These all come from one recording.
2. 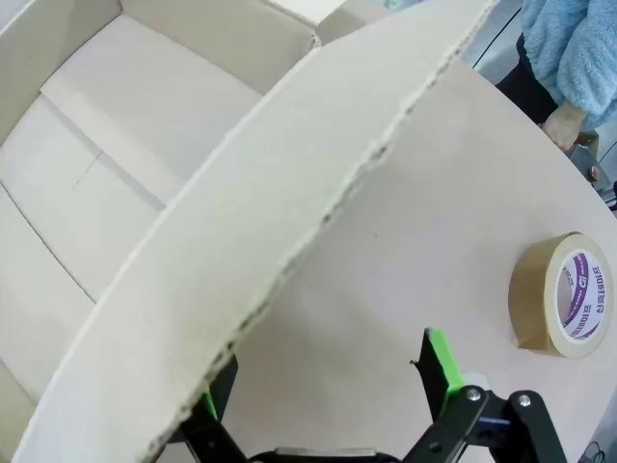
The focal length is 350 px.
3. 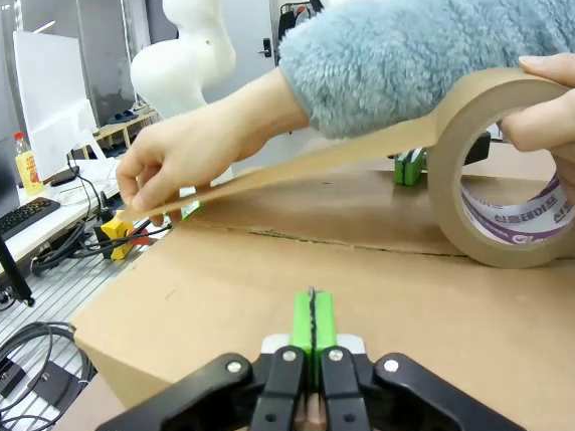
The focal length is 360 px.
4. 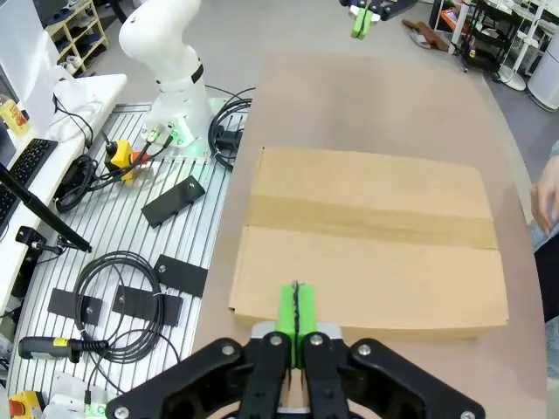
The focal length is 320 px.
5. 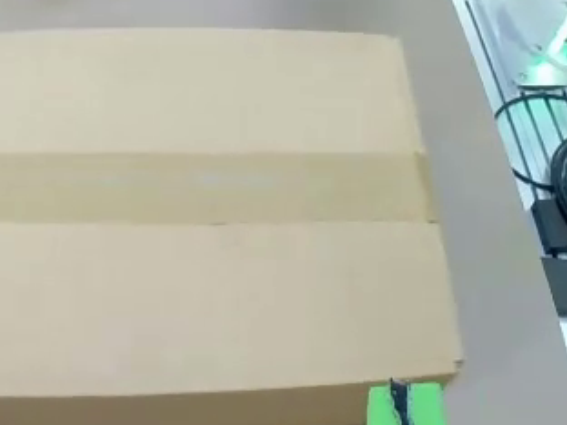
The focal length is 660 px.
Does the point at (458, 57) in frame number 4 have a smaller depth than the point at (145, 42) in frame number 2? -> no
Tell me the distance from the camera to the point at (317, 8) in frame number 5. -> 62.7cm
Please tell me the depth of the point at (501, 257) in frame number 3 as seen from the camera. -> 17.9cm
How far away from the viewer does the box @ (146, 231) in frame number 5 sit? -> 36.0cm
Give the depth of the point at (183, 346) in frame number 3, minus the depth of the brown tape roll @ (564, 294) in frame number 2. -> -11.8cm
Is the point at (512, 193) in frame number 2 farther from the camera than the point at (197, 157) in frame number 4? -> no
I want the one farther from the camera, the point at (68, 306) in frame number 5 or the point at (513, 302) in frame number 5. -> the point at (513, 302) in frame number 5
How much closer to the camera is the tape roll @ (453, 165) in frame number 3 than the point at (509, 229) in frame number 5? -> 32.9cm
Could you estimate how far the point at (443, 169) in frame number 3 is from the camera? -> 16.7cm
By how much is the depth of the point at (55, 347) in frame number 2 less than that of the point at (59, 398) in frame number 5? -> 9.1cm
